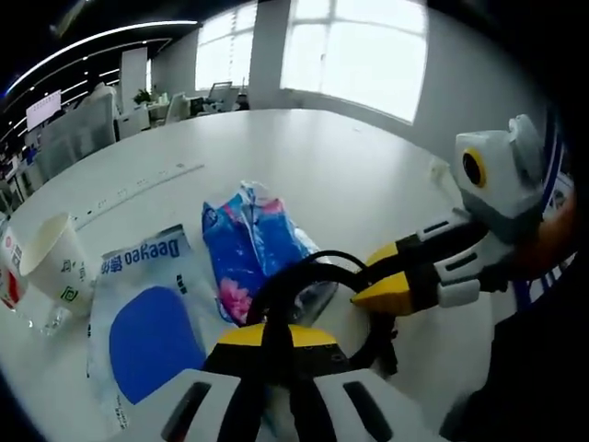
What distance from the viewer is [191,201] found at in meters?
0.248

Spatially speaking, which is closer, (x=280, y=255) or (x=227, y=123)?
(x=280, y=255)

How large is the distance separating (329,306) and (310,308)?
0.021 m

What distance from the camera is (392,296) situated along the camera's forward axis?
0.364 feet

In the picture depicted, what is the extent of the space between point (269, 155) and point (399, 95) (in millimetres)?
1774

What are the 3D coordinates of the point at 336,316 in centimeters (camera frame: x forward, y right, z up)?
(15.2, 4.3, -7.1)

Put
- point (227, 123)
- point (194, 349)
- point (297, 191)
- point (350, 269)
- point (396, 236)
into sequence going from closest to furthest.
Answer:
point (194, 349) < point (350, 269) < point (396, 236) < point (297, 191) < point (227, 123)

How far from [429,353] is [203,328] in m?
0.206

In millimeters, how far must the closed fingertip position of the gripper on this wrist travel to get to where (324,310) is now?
50

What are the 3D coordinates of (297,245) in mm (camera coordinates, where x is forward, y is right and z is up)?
(174, 10, -11)

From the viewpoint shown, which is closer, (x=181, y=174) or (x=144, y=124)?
(x=181, y=174)

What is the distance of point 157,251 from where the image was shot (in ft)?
0.537

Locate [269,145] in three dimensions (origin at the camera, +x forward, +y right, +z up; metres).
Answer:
(0.409, -0.038, 0.195)

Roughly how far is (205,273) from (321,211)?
161mm

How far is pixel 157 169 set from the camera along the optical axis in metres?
0.320

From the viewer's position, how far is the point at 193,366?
0.347 feet

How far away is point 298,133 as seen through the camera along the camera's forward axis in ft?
1.666

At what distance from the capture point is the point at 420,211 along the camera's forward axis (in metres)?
0.283

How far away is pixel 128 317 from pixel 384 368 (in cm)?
22.5

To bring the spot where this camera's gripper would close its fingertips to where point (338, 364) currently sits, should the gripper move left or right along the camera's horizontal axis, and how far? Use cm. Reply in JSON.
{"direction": "right", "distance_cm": 2.4}

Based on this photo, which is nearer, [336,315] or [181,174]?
[336,315]

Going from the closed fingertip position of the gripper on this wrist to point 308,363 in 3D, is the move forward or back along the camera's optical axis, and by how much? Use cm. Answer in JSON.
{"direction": "back", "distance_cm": 5.6}

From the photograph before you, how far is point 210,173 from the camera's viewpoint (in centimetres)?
30.5

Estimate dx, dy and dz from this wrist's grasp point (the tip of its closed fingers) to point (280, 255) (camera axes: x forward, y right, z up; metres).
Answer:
(0.042, -0.002, 0.031)

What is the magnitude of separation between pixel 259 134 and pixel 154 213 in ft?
1.162

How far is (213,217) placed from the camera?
194 mm

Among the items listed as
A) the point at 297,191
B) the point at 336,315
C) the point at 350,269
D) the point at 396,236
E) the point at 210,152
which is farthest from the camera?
the point at 210,152
